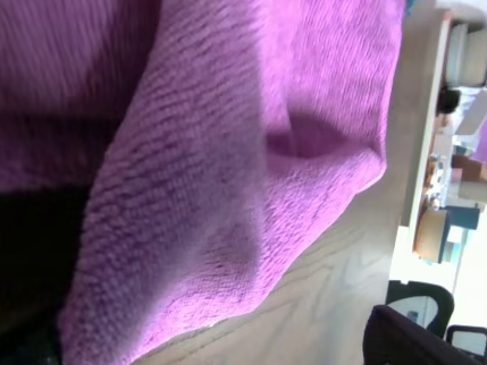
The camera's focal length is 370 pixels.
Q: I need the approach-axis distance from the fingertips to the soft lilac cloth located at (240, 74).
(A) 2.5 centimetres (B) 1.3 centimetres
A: (A)
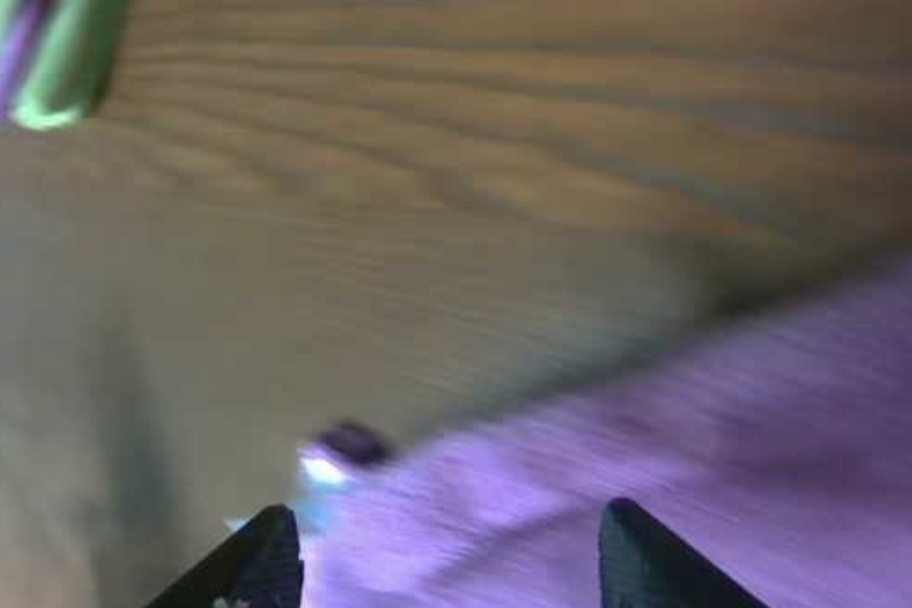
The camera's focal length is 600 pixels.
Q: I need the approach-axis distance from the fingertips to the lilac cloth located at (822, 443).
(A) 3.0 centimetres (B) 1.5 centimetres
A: (A)
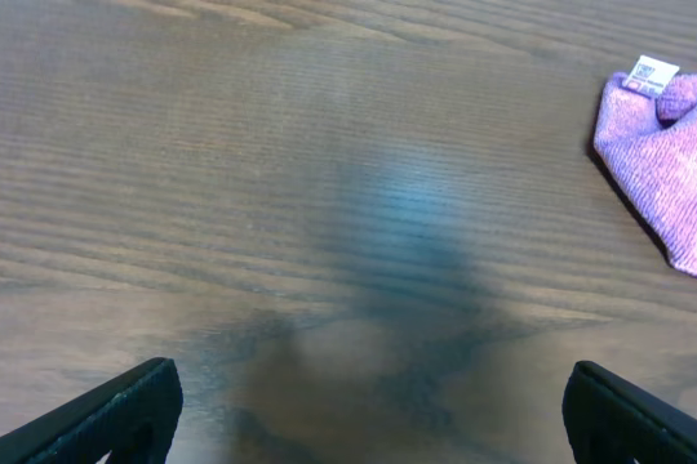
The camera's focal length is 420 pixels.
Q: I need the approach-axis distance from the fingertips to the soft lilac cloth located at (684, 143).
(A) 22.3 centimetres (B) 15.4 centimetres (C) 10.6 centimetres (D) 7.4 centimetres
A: (B)
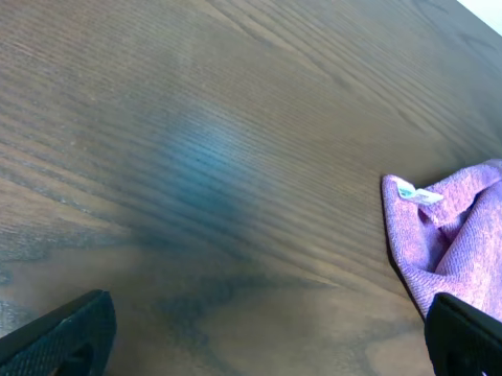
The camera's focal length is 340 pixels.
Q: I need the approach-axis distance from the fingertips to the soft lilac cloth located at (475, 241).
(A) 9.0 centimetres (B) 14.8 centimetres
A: (B)
